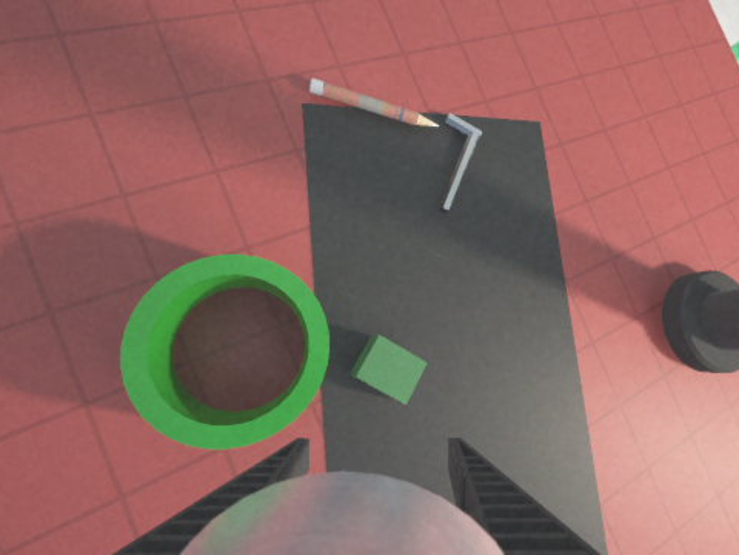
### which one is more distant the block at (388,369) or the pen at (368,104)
It would be the pen.

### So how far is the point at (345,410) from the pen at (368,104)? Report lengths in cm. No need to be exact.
Close to 22 centimetres.

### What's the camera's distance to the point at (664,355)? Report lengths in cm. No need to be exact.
Approximately 32 centimetres.

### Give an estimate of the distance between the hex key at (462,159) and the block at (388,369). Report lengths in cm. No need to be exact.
Around 17 centimetres.

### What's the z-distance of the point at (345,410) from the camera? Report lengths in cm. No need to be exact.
Estimated at 27 centimetres.

